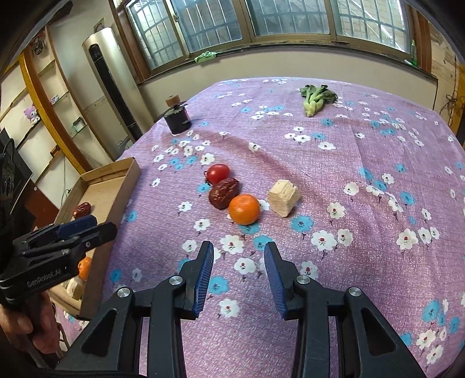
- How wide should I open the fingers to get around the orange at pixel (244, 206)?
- 3.3 centimetres
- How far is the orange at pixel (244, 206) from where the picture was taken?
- 18.5 centimetres
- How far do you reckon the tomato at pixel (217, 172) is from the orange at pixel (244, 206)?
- 7.1 centimetres
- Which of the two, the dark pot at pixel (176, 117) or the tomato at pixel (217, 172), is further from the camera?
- the dark pot
